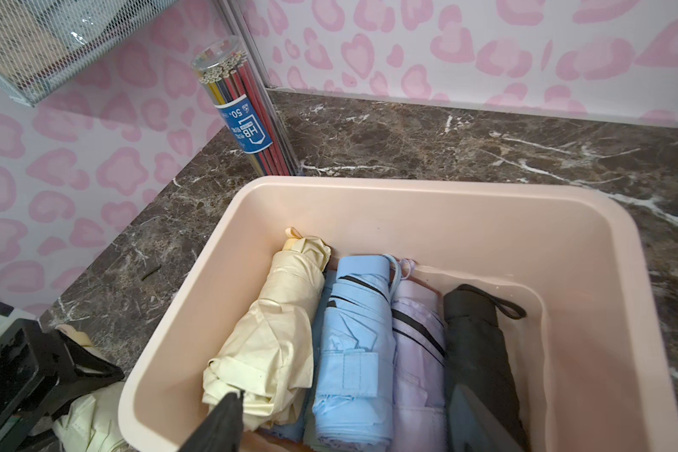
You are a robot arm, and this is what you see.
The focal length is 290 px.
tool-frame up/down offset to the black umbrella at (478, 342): 8.7 centimetres down
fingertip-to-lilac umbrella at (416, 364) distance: 16.3 centimetres
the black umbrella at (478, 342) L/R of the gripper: right
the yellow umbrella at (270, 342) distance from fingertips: 13.1 centimetres
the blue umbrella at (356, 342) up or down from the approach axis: down
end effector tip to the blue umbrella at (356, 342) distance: 13.7 centimetres
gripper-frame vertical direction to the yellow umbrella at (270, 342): down
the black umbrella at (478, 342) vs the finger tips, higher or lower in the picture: higher
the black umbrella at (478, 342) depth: 24.0 centimetres
